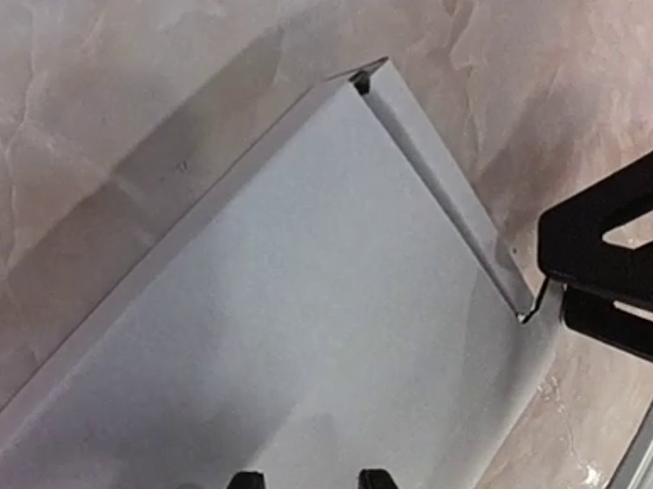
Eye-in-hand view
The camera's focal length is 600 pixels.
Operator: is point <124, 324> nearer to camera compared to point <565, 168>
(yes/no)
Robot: Yes.
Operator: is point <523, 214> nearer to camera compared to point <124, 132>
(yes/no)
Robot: No.
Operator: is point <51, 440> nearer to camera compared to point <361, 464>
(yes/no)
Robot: Yes.
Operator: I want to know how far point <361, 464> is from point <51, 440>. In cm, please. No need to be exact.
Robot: 7 centimetres.
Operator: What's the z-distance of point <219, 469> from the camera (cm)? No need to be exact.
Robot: 11 centimetres.
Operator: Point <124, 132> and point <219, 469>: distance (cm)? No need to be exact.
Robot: 7 centimetres.
